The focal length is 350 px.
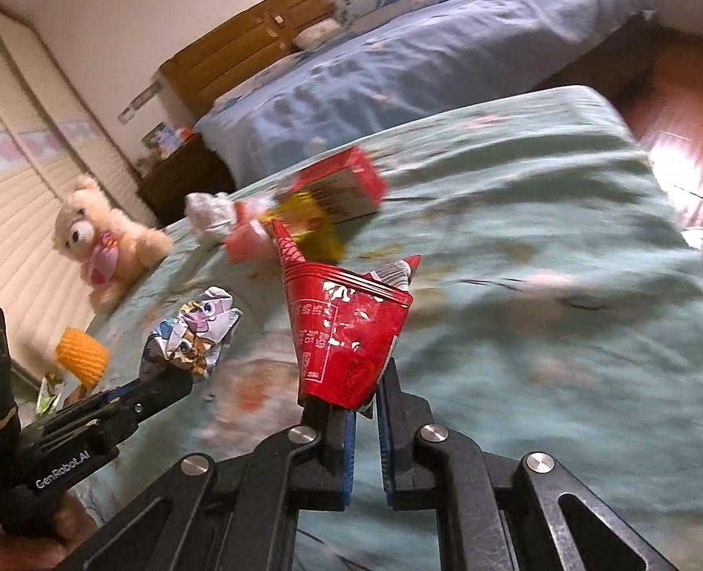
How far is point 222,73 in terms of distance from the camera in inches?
76.00

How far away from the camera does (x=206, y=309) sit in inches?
7.66

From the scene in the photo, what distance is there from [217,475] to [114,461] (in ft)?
0.907

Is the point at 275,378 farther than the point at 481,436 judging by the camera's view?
Yes

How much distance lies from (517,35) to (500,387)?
0.769m

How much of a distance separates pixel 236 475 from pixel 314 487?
0.019 metres

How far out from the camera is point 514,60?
56.9 centimetres

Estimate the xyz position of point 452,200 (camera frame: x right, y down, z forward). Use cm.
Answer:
(7.0, -5.9, 23.3)

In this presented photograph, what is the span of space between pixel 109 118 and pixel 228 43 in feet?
3.213

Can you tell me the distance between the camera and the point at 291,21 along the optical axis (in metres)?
1.947

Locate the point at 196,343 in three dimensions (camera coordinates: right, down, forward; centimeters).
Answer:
(-8.7, 3.3, 18.1)

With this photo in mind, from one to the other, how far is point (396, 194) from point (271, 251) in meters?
0.111

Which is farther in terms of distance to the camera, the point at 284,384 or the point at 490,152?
the point at 490,152

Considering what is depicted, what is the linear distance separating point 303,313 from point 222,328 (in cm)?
11.1

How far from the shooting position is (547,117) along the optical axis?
0.239 m

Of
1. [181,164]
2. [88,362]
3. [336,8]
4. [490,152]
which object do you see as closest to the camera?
[490,152]

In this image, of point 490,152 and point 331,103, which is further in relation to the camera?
point 331,103

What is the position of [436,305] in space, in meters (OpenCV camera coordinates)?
(0.044, 0.011, 0.180)

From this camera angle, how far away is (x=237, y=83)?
1990 mm

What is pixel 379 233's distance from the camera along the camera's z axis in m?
0.252

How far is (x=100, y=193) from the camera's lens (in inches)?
18.17

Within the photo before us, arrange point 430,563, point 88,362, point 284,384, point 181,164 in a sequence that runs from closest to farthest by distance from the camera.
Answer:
point 430,563, point 284,384, point 88,362, point 181,164

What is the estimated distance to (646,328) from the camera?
109mm
